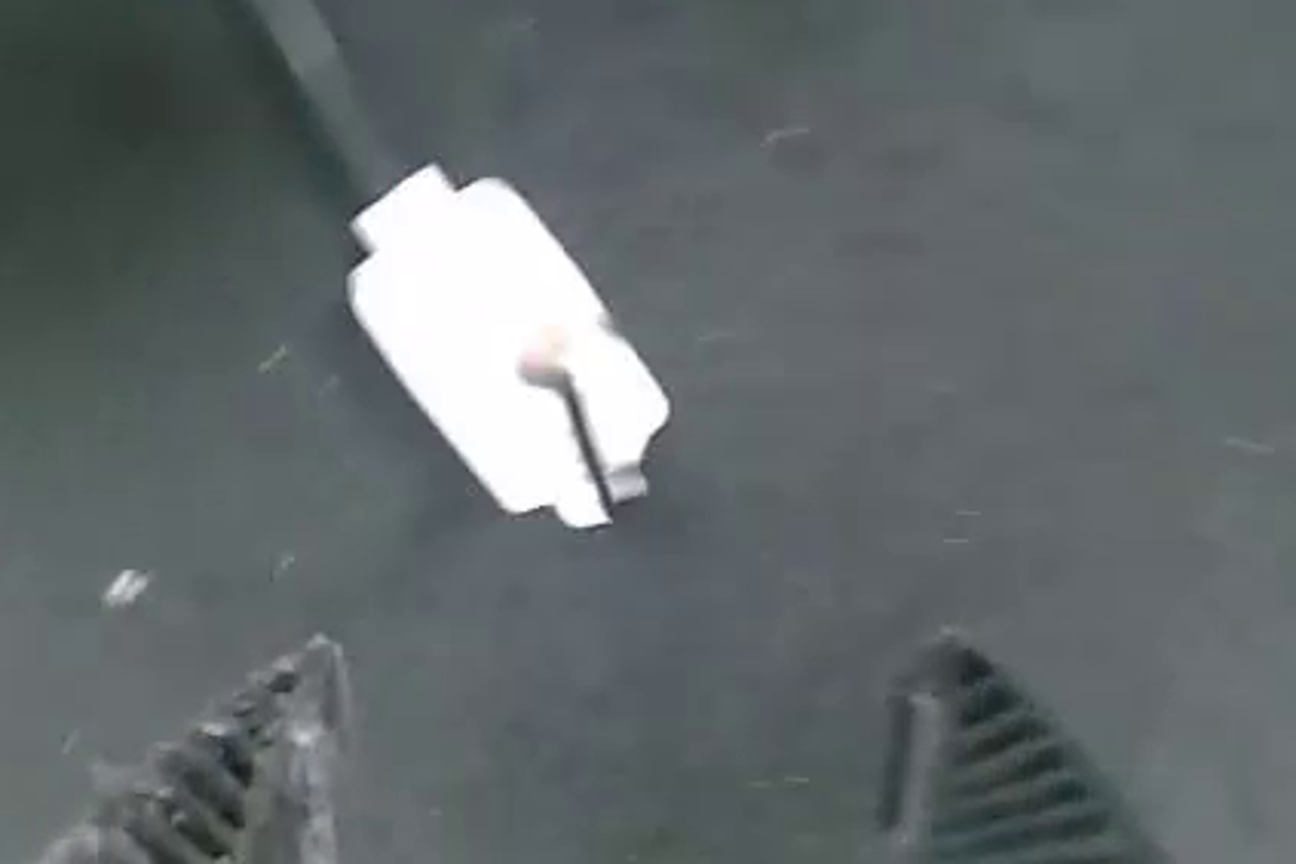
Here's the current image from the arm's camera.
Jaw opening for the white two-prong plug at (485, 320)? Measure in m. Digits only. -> 0.036
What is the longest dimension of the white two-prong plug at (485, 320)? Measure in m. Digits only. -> 0.071
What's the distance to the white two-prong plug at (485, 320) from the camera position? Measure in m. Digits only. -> 0.243
